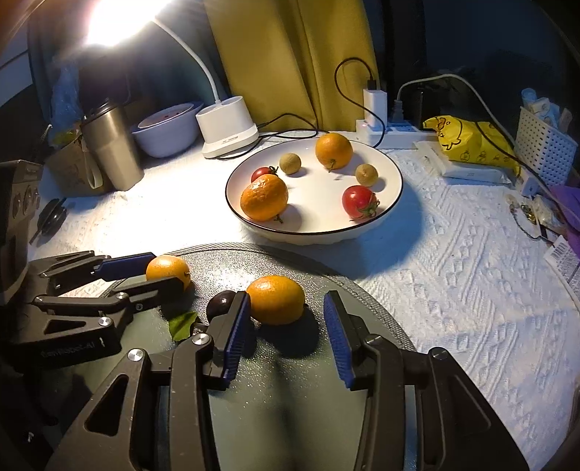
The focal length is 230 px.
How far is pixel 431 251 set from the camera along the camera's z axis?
0.166m

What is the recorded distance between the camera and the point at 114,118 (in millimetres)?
242

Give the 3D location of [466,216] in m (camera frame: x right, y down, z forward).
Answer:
(0.186, -0.020, 0.185)

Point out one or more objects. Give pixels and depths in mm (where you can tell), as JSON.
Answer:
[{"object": "yellow bag", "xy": [470, 140], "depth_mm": 193}, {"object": "round green mat", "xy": [362, 298], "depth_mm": 146}, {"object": "steel tumbler", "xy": [111, 147], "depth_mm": 261}, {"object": "white plate", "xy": [385, 169], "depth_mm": 223}, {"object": "dark plum", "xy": [220, 303], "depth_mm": 131}, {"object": "white basket", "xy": [543, 144]}]

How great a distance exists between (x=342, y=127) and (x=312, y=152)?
0.143 metres

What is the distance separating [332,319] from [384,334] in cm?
5.3

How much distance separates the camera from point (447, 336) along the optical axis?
0.115 metres

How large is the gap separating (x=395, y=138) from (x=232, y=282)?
29.6cm

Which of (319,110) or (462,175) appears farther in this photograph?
(319,110)

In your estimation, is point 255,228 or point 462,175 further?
point 462,175

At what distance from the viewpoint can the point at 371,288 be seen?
15.4cm

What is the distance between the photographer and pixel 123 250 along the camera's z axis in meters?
0.218

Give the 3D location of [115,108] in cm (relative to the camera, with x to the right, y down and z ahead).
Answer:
(-27.5, -20.3, 23.5)

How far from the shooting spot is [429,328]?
123 millimetres

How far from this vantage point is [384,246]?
0.584 ft

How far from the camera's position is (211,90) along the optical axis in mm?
332

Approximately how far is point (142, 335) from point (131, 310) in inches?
2.18

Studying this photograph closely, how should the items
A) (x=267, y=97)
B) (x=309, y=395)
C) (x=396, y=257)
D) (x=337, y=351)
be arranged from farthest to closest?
(x=267, y=97) → (x=396, y=257) → (x=309, y=395) → (x=337, y=351)
